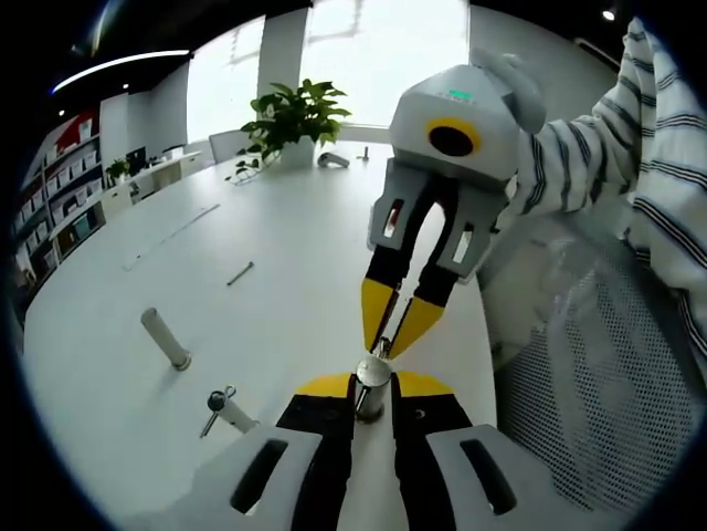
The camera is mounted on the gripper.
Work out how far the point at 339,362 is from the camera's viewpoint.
Approximately 0.195 m.
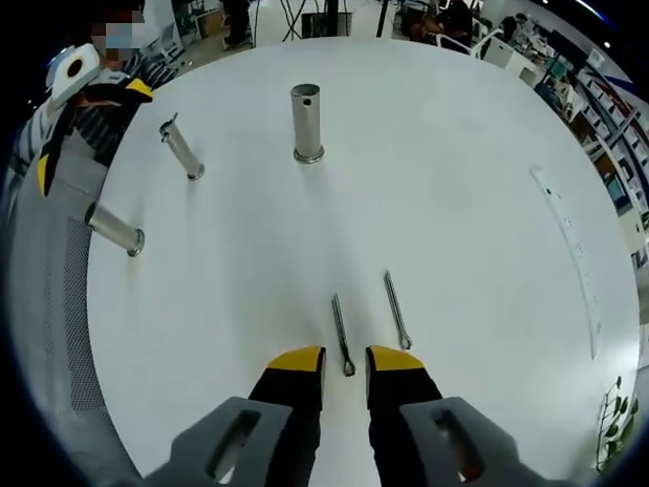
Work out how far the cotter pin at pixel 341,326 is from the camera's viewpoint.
Approximately 0.131 m.
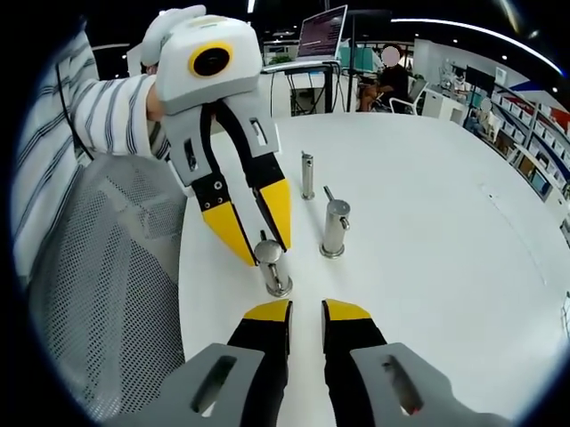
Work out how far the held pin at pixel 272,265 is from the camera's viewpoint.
Approximately 0.127 m.
